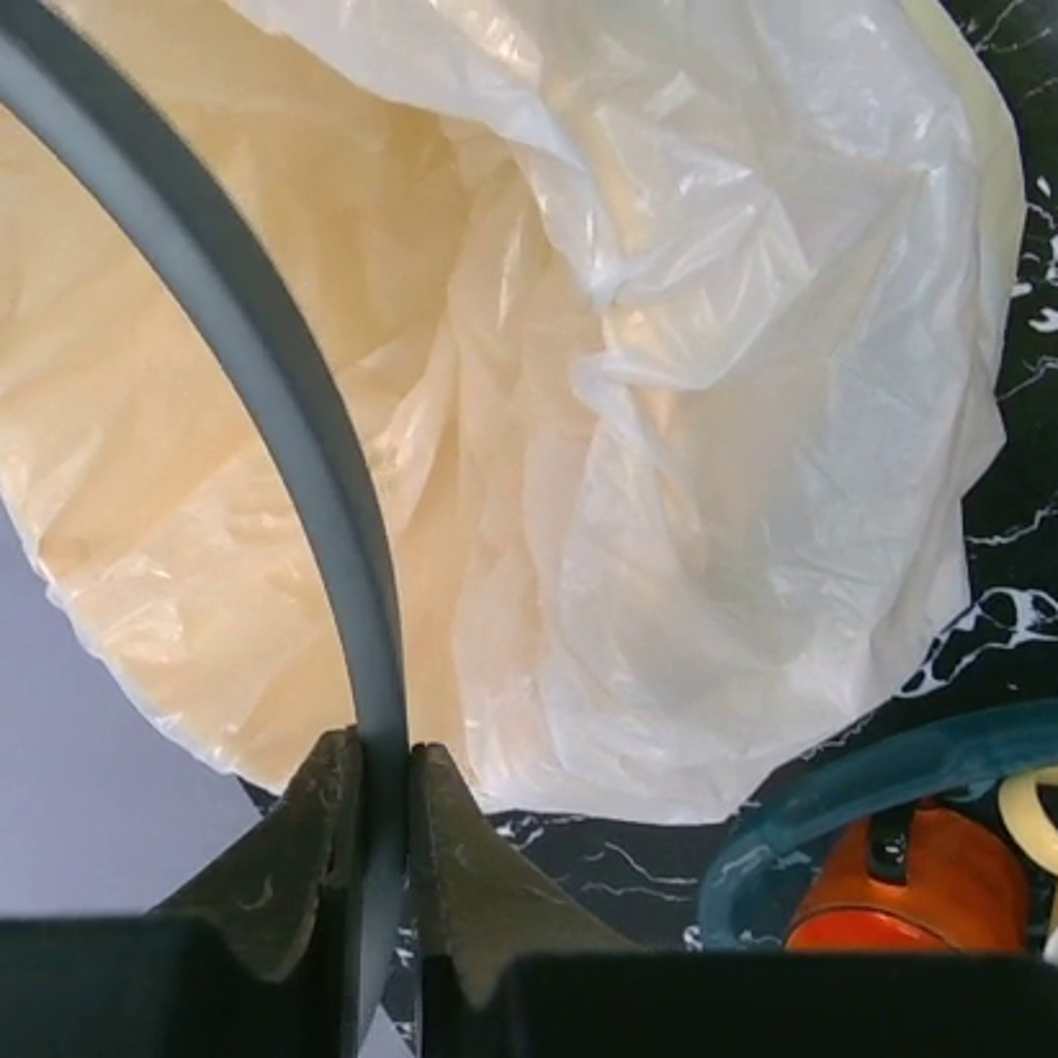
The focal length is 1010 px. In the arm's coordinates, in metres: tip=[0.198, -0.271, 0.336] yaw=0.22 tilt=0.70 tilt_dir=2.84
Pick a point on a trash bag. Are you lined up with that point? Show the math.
Trash bag: at (649, 276)
Where the gripper would land, going straight down: (618, 575)
Error right in the picture ≈ -0.003 m
Error up in the picture ≈ 0.057 m
Picture right, in the arm's axes = (cos(yaw), sin(yaw)) = (cos(0.22), sin(0.22)) = (0.976, 0.218)
Picture up, in the arm's axes = (-sin(yaw), cos(yaw)) = (-0.218, 0.976)
Move = error right · picture right + error up · picture up = -0.003 · (0.976, 0.218) + 0.057 · (-0.218, 0.976) = (-0.015, 0.055) m
Target = tip + move = (0.198, -0.271) + (-0.015, 0.055) = (0.183, -0.216) m
Distance to move = √((-0.015)² + 0.055²) = 0.057 m
Lined up (within 0.02 m)? 0.057 ≥ 0.02, so no
